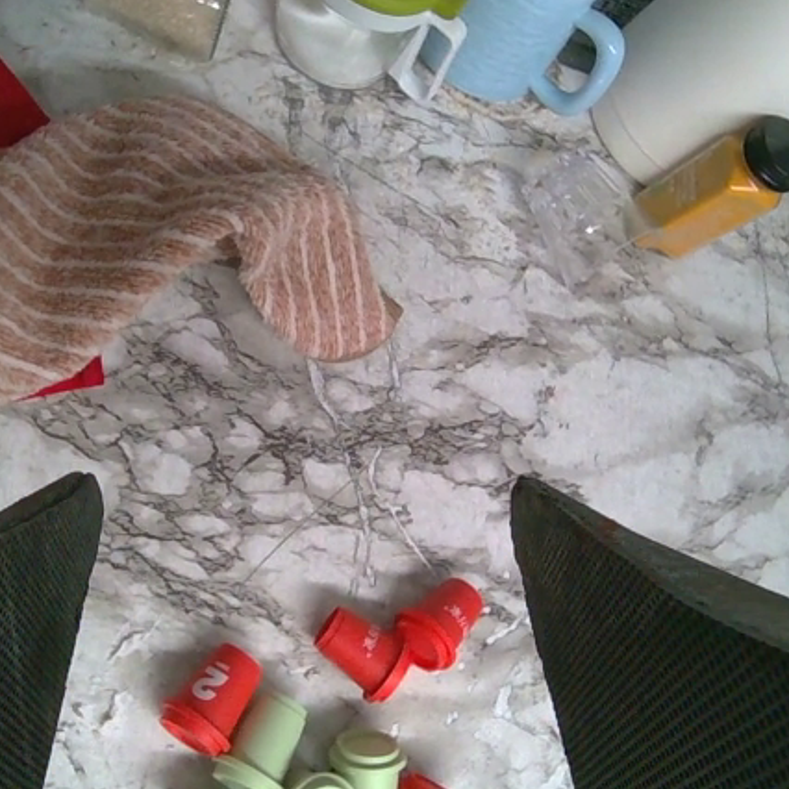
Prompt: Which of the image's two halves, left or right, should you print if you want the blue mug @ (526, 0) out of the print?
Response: left

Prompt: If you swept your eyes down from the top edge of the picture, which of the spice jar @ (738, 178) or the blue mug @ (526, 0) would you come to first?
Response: the blue mug

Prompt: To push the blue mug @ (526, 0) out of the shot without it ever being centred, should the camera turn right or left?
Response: left

